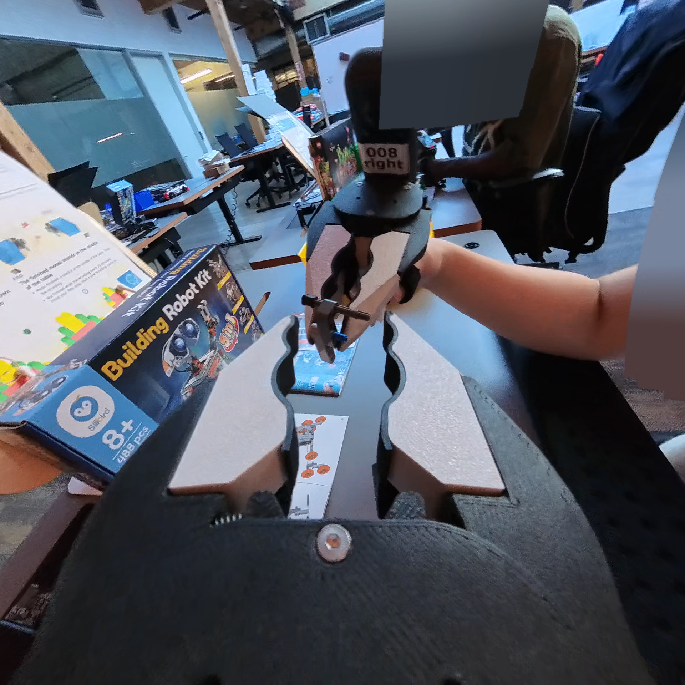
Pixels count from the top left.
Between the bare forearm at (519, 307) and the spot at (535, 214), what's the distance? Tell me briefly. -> Approximately 96.3 centimeters.
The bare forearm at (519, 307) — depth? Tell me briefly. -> About 32.2 centimeters.
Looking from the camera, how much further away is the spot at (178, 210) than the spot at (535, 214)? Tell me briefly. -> 121.8 centimeters more distance.
